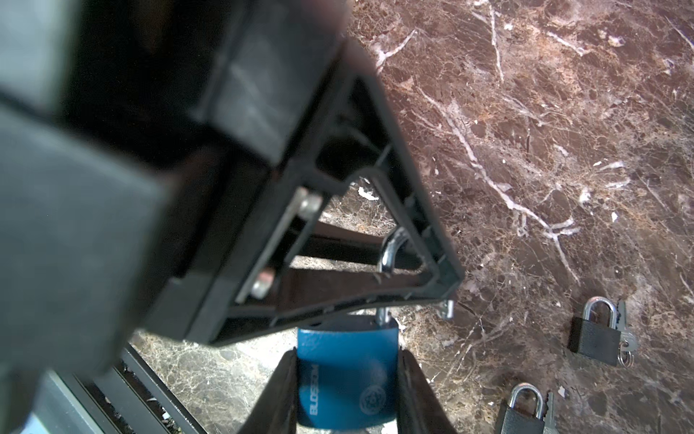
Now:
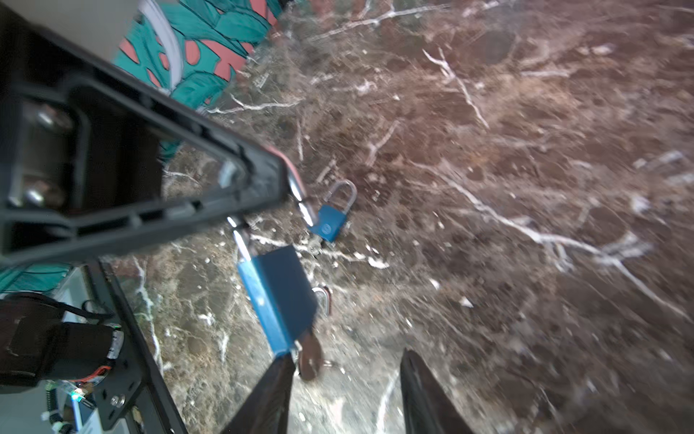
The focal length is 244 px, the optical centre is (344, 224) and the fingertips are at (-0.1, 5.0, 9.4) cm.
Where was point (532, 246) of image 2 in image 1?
[505, 211]
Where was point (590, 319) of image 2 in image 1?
[525, 275]
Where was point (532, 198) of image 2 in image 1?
[517, 169]
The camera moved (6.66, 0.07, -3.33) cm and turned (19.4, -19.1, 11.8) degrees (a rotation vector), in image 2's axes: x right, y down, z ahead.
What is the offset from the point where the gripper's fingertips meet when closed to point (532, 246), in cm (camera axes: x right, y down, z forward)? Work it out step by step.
In image 1: (505, 211)
Lens distortion: small
With the camera's turn undone = (505, 211) rotated by (-19.4, 19.1, -11.8) degrees = (667, 249)
Shift in x = 667 - 532 = 135 px
Pixels from centre = 667 - 344 = 323 px
Depth = (focal length * move right - pixels from centre * move ahead) / shift = (244 * 6.66 - 323 * (-3.33)) / 135 = (1625.04 - (-1075.59)) / 135 = 2700.63 / 135 = 20.0 cm
Right of the camera ≈ 15.5 cm
Down from the camera ≈ 1.6 cm
Offset = (right, down, depth) - fingertips = (15.5, 1.6, 20.0) - (-0.1, 5.0, 9.4) = (15.6, -3.4, 10.6) cm
Between the fingers? no
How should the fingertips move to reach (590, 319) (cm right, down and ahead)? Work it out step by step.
In image 1: (525, 275)
Lens distortion: small
With the camera's turn undone = (525, 275) rotated by (-19.4, 19.1, -11.8) degrees = (776, 344)
Shift in x = 776 - 590 = 186 px
Pixels from centre = 776 - 344 = 432 px
Depth = (focal length * move right - pixels from centre * move ahead) / shift = (244 * 6.66 - 432 * (-3.33)) / 186 = (1625.04 - (-1438.56)) / 186 = 3063.6 / 186 = 16.5 cm
Right of the camera ≈ 16.8 cm
Down from the camera ≈ 6.0 cm
Offset = (right, down, depth) - fingertips = (16.8, 6.0, 16.5) - (-0.1, 5.0, 9.4) = (16.9, 1.0, 7.1) cm
Between the fingers? no
